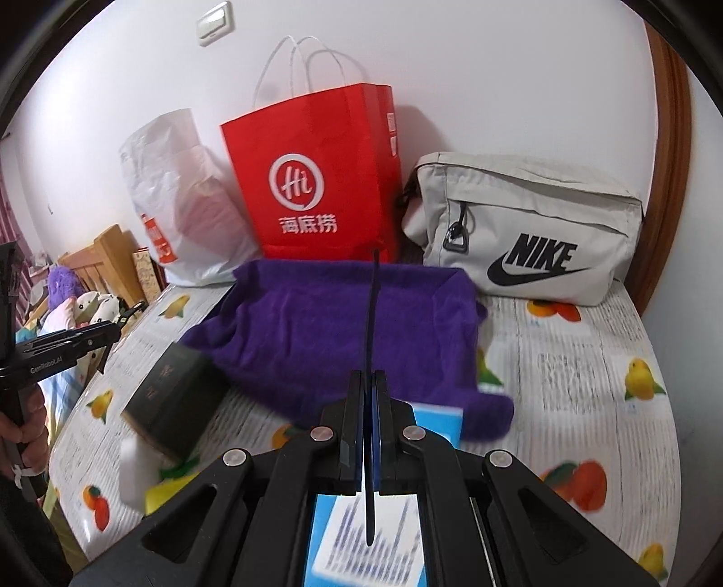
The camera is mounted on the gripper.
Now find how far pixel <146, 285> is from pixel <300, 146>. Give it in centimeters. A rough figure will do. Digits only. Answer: 84
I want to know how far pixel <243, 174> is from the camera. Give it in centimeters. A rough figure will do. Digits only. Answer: 36
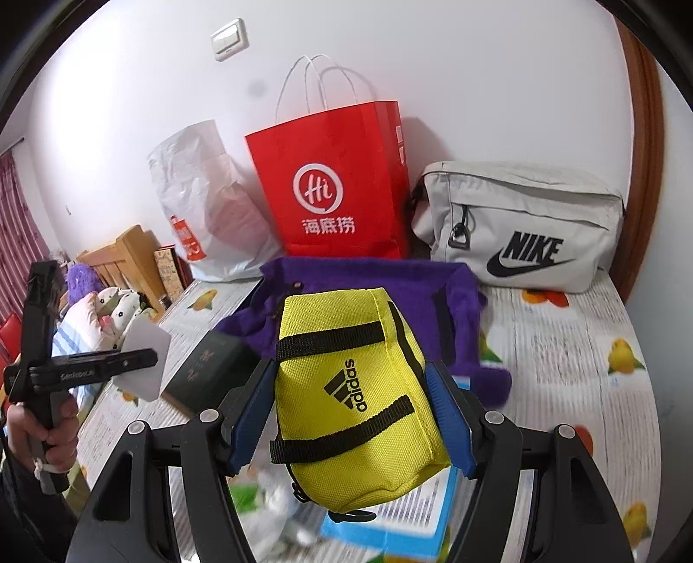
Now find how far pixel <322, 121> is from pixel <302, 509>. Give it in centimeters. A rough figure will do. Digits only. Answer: 46
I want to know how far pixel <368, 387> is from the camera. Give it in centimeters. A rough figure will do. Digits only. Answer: 11
